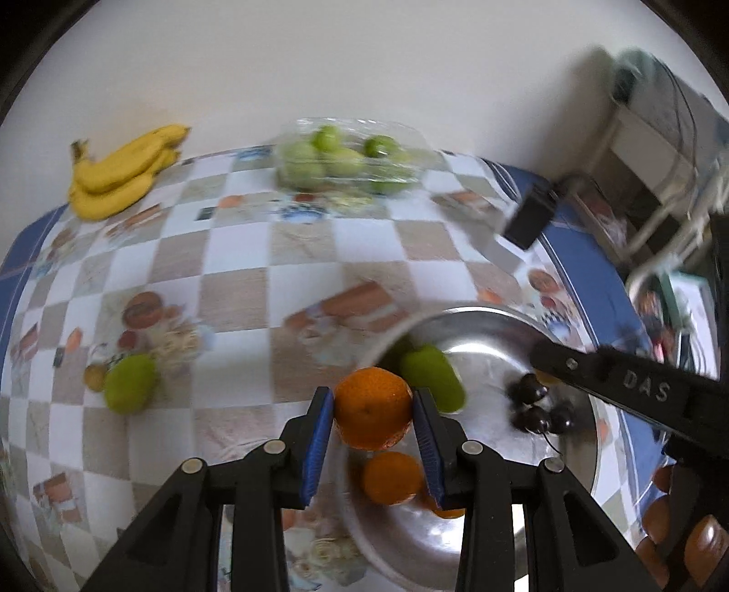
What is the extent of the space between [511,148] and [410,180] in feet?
1.027

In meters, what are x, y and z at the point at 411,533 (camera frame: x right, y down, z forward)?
(0.029, 0.150, 0.155)

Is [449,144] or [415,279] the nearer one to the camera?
[415,279]

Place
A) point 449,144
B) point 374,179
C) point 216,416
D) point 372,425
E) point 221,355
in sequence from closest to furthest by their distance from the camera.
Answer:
point 372,425
point 216,416
point 221,355
point 374,179
point 449,144

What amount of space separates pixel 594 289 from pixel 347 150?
0.401 metres

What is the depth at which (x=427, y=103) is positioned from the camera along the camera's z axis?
0.340 m

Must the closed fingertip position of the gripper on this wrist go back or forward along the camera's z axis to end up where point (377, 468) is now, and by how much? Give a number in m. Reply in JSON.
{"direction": "forward", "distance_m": 0.023}

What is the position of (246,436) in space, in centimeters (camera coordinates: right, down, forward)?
(-8.8, 8.2, 17.4)

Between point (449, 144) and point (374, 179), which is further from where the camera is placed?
point (449, 144)

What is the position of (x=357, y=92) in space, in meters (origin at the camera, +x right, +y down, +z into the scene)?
(-0.018, -0.340, 0.314)

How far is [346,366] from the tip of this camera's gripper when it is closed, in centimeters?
8.3

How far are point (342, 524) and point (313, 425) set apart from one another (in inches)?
4.88

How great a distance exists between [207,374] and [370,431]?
0.481 feet

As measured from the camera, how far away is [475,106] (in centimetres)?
34.8

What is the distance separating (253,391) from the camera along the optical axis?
19.0 cm

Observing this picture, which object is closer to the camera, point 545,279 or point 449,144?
point 545,279

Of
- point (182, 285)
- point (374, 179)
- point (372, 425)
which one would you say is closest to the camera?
point (372, 425)

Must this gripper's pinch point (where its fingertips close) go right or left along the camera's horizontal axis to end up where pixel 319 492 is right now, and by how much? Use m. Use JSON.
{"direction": "left", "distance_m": 0.034}

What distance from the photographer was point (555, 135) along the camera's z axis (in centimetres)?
39.0

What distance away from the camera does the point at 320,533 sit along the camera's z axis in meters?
0.149

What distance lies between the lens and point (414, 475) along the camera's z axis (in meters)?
0.154

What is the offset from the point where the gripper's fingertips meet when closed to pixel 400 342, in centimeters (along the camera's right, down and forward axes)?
(2.2, -1.9, 6.7)

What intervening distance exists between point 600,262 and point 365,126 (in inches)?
17.66

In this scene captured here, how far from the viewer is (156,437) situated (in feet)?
0.512

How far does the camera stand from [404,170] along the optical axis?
28.5cm

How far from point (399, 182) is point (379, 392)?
10.45 inches

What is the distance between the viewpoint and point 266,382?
0.640 ft
